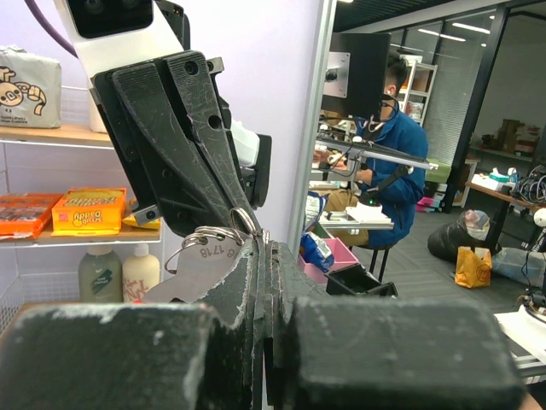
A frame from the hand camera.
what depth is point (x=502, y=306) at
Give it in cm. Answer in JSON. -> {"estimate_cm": 252}
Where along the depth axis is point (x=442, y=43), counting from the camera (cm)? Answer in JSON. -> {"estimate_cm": 458}
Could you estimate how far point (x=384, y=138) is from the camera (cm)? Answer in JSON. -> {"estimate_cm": 144}
